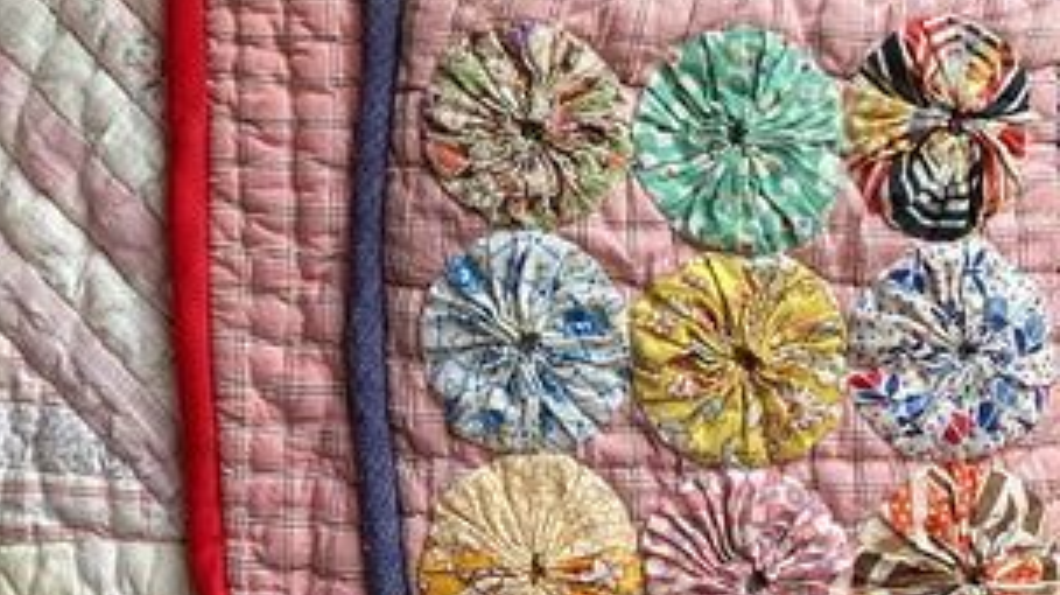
Would a ruler show the fabric yoyo at pixel (739, 141) as wider than 2cm? Answer yes or no. Answer: Yes
Give me the range from the camera to the fabric yoyo at pixel (739, 141). Report lengths in cm. Round it. Answer: 51
What's the camera's distance to the gathered fabric rosette at pixel (530, 568)? Report lengths in cm. Round it. Answer: 51
